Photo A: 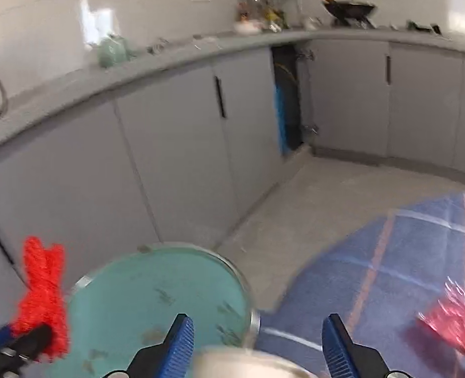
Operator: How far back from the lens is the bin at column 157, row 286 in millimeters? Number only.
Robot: 364
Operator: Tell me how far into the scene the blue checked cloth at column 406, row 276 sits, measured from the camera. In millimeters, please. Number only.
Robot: 224
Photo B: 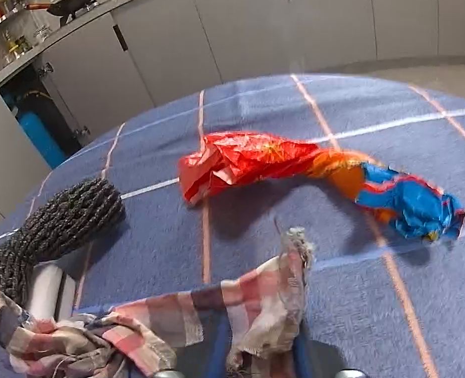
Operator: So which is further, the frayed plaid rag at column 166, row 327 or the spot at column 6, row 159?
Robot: spot at column 6, row 159
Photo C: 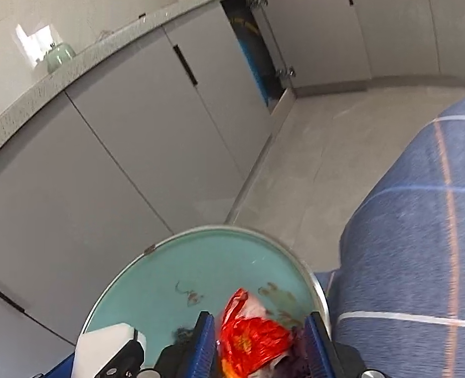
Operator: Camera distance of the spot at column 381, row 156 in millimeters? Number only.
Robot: 1127
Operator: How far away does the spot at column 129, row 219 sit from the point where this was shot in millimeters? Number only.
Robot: 726
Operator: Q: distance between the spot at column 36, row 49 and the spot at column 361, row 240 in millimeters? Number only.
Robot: 1357
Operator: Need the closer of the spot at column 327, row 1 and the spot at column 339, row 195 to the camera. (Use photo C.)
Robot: spot at column 339, row 195
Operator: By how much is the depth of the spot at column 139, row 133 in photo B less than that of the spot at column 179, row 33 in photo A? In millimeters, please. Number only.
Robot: 1241
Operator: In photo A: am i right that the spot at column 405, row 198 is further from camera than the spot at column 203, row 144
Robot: yes
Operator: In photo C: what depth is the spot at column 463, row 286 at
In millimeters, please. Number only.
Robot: 118
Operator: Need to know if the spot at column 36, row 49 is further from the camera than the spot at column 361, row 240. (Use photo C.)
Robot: yes
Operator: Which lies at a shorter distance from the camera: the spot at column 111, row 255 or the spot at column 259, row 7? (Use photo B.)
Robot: spot at column 111, row 255
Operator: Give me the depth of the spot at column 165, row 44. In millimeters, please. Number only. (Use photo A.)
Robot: 1465
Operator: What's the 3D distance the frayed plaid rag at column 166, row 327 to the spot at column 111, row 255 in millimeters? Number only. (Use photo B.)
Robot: 82
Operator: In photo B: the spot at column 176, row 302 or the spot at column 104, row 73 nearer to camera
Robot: spot at column 176, row 302
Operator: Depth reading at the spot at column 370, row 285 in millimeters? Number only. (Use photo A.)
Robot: 224
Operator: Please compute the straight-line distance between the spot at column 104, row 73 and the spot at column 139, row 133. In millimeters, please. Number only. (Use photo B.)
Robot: 1411
